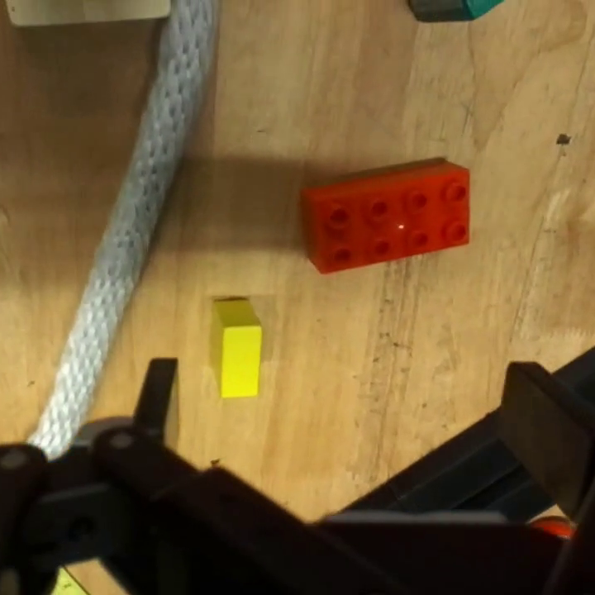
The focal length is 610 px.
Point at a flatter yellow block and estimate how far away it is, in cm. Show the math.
Position in the image: (235, 325)
Edge pixels: (236, 299), (236, 397)
Apparent size = 397 − 299 = 98 px
True size ≈ 4.1 cm
Distance = focal length × true size / apparent size = 610 × 4.1 / 98 = 25.5 cm
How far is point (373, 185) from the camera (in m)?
0.239
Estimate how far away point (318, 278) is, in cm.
26.6
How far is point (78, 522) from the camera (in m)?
0.113
